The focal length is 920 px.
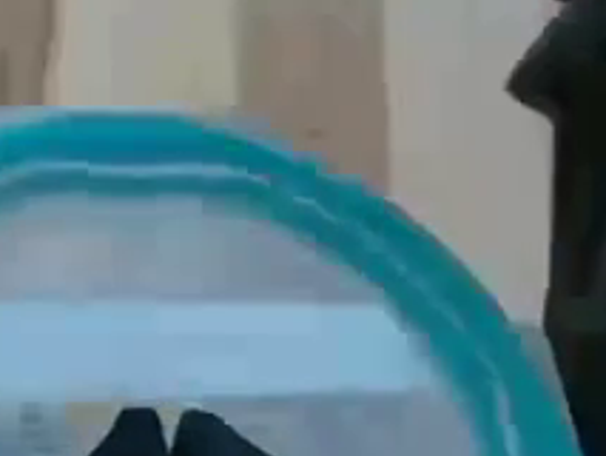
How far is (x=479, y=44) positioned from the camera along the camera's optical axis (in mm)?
269

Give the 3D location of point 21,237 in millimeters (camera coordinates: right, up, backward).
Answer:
(-42, -1, -133)

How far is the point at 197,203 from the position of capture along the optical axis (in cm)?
14.1

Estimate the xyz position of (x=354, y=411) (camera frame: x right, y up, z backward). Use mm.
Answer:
(7, -26, -134)

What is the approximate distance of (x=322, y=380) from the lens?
0.135 metres

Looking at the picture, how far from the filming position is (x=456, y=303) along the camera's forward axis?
14.0 cm

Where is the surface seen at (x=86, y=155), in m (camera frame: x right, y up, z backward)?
(-0.032, 0.011, -0.136)

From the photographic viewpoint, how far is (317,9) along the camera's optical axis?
10.28 inches

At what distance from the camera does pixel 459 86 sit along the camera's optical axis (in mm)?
260

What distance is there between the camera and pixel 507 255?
0.786 ft

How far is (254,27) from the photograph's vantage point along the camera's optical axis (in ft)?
0.826

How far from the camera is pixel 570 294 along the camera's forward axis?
0.142m
